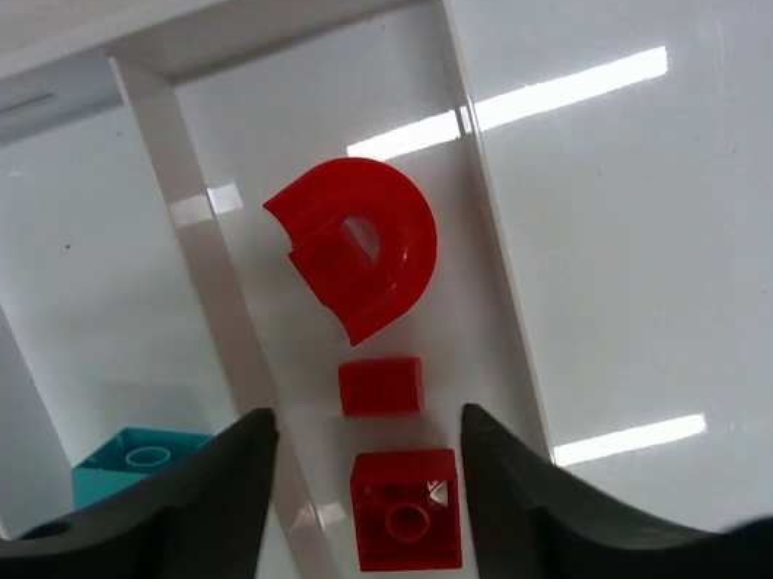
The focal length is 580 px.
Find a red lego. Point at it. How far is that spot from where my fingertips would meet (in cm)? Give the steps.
Where the fingertips would meet: pixel (367, 418), depth: about 14.9 cm
Red lego: pixel (406, 496), depth: about 17.2 cm
Forward = object depth - fingertip depth = 17.2 - 14.9 = 2.3 cm
Right of the fingertips: about 1.1 cm
Down from the fingertips: about 2.6 cm
Total distance = sqrt(forward^2 + right^2 + down^2) = sqrt(2.3^2 + 1.1^2 + 2.6^2) = 3.6 cm
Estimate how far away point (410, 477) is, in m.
0.17
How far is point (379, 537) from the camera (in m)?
0.18
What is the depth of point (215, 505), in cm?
9.9
